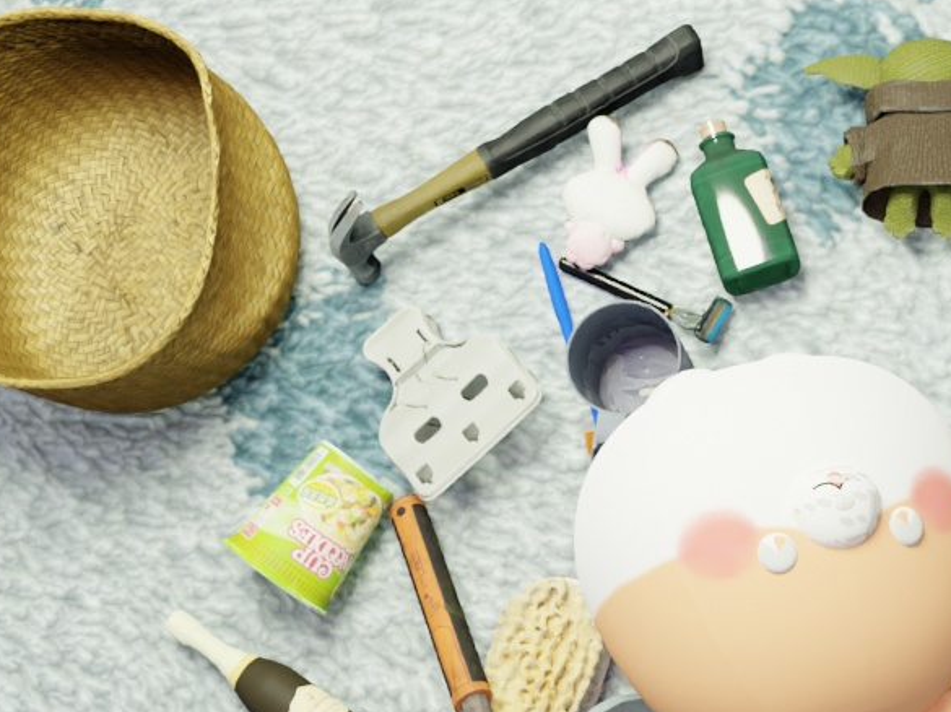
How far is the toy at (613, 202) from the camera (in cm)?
116.9
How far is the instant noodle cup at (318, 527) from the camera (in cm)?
114.6
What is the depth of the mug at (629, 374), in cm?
109.9
